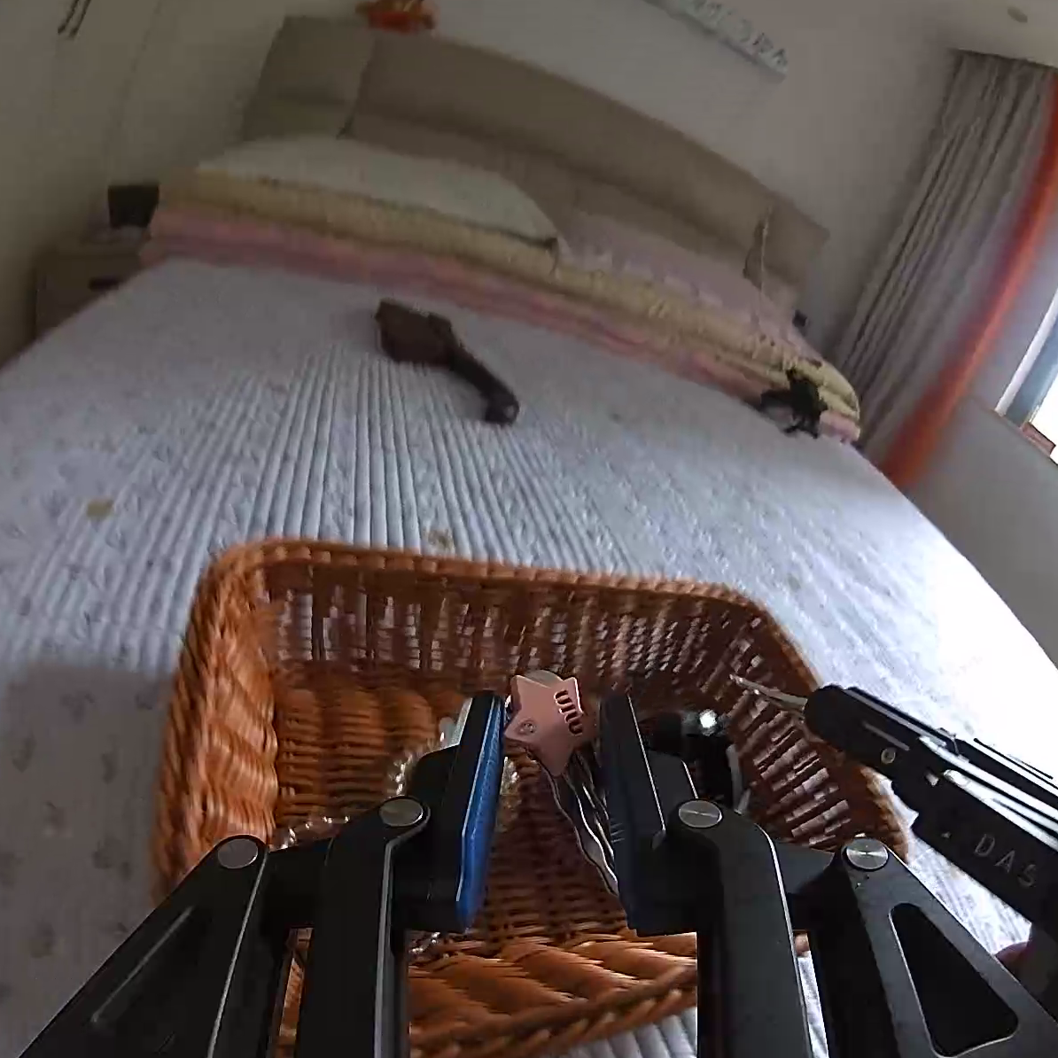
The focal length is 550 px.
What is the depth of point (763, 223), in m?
1.485
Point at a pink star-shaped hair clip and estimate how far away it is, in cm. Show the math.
Pixel: (548, 721)
Edge pixels: (511, 685), (583, 743)
Apparent size = √((583 - 511)² + (743 - 685)²) = 92 px
Physical size ≈ 2.1 cm
Depth = focal length · physical size / apparent size = 550 · 2.1 / 92 = 12.6 cm
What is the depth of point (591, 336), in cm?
99.1
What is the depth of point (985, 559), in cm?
145.5
